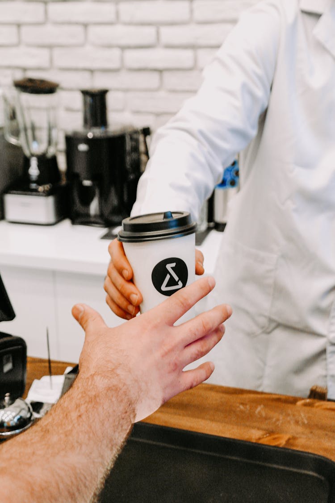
Query: Tell me how far into the scene the disposable coffee cup at column 160, row 254 sits, measured from the camera. Tell me briefly.
Result: Its depth is about 1.02 meters.
Query: Tell me how far into the scene the black electronic device at column 102, row 165 sits, measured from the camera. Tell me briefly.
Result: Its depth is about 2.13 meters.
Query: Tell me how far into the scene the black plastic lid at column 157, row 226 sits, measured from the camera. Tell me briefly.
Result: Its depth is about 1.01 meters.
Query: Tell me how far into the scene the blender base sits, measured from the camera. Tell me briefly.
Result: Its depth is about 2.22 meters.
Query: Tell me how far into the scene the spot at pixel column 304, row 367 sits, measured from the camera. Tell me briefly.
Result: Its depth is about 1.49 meters.
Query: Tell me how far into the scene the spot at pixel column 196, row 156 sits, measured from the camera. Tell me briefly.
Result: Its depth is about 1.31 meters.
Query: Report the depth value at the spot at pixel column 34, row 130. Tell me briefly.
Result: Looks like 2.45 meters.
